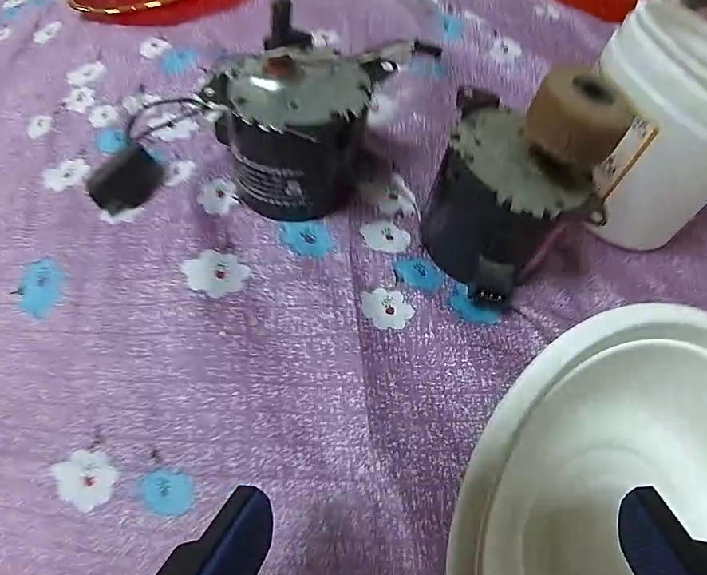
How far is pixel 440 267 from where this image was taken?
0.200 meters

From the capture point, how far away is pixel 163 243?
19.8 cm

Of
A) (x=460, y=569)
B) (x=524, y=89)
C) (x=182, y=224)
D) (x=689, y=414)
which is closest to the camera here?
(x=460, y=569)

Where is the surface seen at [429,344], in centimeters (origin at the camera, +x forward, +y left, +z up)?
(18.4, -2.9, -2.2)

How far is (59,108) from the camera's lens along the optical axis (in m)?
0.240

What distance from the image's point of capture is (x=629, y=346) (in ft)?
0.417

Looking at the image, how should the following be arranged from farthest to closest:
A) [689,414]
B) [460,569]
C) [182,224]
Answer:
[182,224] > [689,414] > [460,569]

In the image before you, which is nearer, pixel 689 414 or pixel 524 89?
pixel 689 414

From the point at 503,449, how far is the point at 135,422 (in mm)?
127

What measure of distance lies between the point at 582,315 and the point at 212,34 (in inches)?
10.61

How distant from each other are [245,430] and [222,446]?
0.010 metres

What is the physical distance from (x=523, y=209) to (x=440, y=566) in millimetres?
124

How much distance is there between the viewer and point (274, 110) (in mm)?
171

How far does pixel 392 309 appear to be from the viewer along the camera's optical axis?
0.190 m

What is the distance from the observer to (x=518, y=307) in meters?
0.195

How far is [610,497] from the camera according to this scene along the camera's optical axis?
15.3 cm

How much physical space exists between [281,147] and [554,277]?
0.422ft

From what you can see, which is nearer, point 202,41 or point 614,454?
point 614,454

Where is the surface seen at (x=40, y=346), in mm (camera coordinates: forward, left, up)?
(171, 131, -18)

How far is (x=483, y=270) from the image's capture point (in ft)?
0.597

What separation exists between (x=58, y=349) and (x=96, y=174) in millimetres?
81

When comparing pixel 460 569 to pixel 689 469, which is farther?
pixel 689 469

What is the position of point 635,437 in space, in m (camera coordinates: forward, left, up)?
(0.152, -0.102, -0.053)
